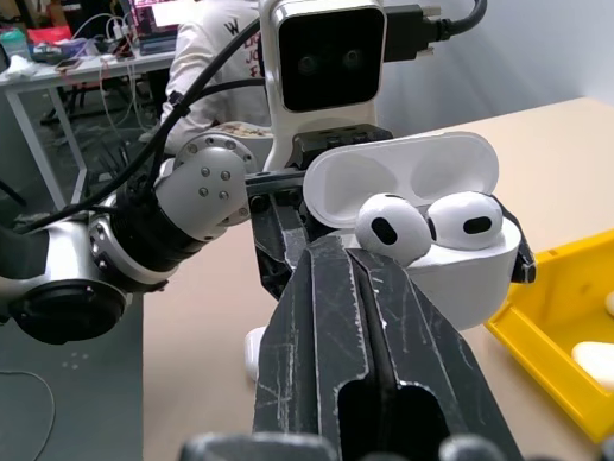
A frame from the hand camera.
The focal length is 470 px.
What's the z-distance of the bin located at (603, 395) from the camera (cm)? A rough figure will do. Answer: Approximately 27 centimeters.
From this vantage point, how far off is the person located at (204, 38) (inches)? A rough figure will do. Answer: Roughly 38 inches.
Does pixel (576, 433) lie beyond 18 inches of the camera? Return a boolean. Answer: false
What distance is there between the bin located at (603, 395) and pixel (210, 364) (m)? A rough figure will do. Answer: About 0.27 meters apart.
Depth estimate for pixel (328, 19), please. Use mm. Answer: Close to 161 millimeters.
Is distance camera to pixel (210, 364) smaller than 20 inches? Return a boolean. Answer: true
